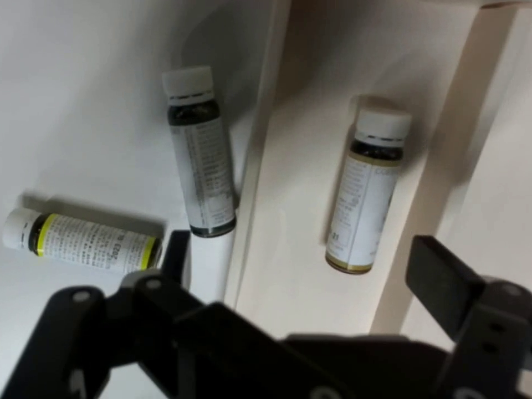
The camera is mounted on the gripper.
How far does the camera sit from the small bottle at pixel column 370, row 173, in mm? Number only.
178
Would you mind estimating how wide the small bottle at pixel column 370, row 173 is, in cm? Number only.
2.3
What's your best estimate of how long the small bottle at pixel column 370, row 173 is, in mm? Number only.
79
